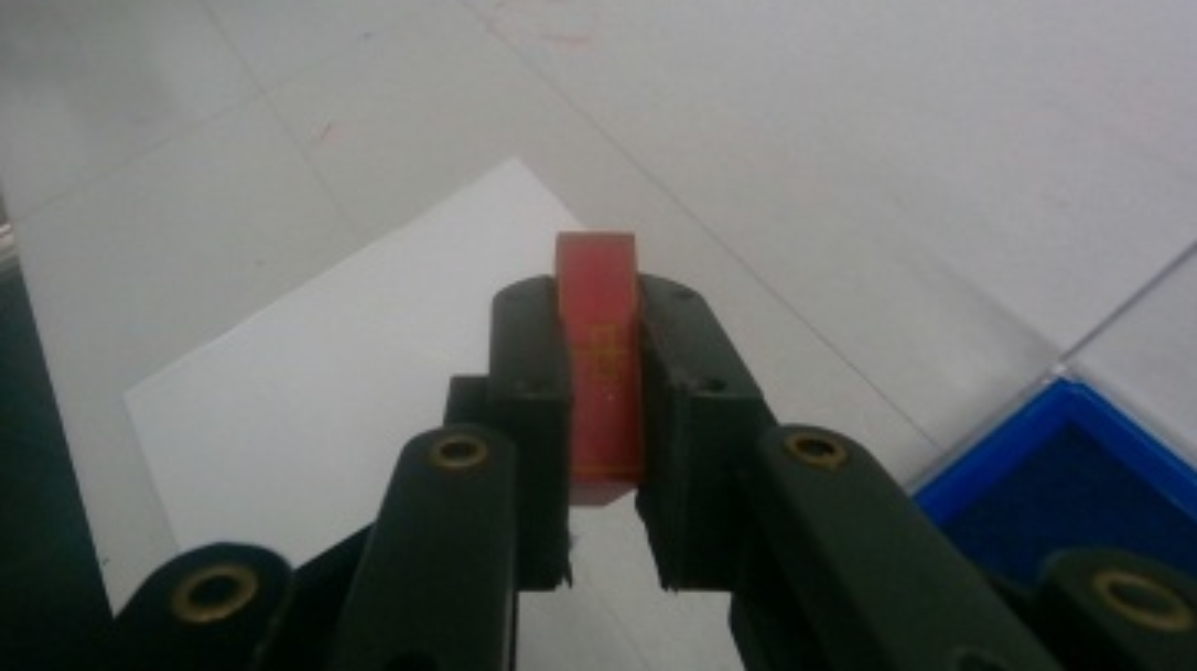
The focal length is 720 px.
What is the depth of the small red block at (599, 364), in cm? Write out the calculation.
Actual span ≈ 3.8 cm
Edge pixels: (596, 232), (603, 503)
Span in the image = √((603 − 596)² + (503 − 232)²) = 271 px
Depth = focal length × actual span / span in the image = 720 × 3.8 / 271 = 10.1 cm
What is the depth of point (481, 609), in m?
0.05
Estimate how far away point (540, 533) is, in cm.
7.9
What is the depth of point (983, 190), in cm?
22.0
